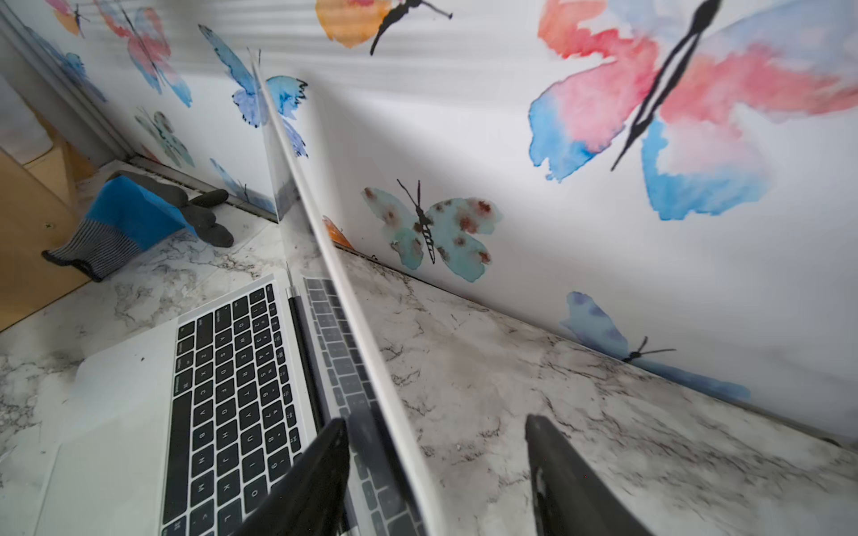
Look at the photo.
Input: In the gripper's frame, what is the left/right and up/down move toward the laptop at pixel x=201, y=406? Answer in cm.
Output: left: 20.0 cm, down: 12.8 cm
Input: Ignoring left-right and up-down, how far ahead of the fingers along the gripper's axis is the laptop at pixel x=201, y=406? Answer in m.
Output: 0.116 m
